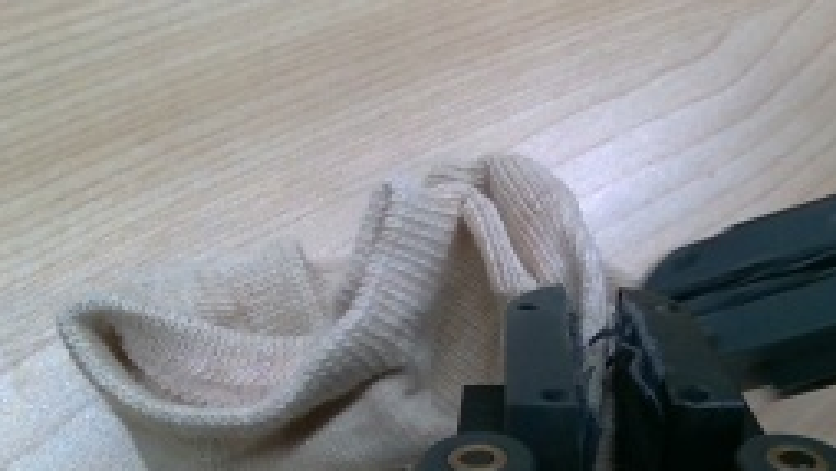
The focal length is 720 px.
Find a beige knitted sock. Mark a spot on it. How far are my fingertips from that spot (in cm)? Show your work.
Where the fingertips would meet: pixel (583, 352), depth ≈ 11.2 cm
Beige knitted sock: pixel (281, 367), depth ≈ 9.2 cm
Forward = object depth − fingertip depth = 9.2 − 11.2 = -2.0 cm
Right of the fingertips ≈ -4.1 cm
Down from the fingertips ≈ 0.2 cm
Distance = √(forward² + right² + down²) = √((-2.0)² + (-4.1)² + 0.2²) = 4.6 cm
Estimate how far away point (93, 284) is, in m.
0.128
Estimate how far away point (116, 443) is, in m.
0.123
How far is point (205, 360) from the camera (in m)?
0.089
